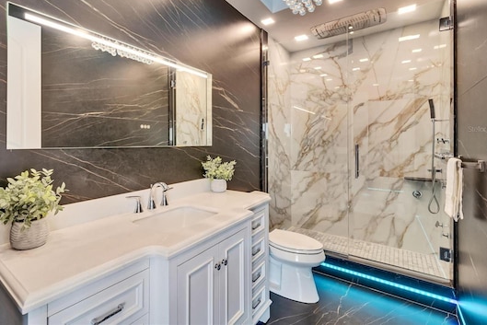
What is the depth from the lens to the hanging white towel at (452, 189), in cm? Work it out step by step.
Opposite edges: (453, 157), (454, 220)
Physical span parallel to the image plane ≈ 38.9 cm
Span in the image = √((454 − 453)² + (220 − 157)²) = 63 px
Focal length ≈ 260 px
Distance = focal length × physical span / span in the image = 260 × 38.9 / 63 = 160.5 cm
